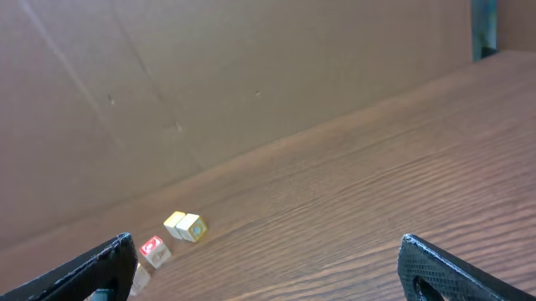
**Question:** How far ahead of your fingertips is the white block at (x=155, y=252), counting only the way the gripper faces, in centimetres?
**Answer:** 22.6 centimetres

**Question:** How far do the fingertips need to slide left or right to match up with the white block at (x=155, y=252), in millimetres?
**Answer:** Left: 164 millimetres

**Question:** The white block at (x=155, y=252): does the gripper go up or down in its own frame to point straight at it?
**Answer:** Down

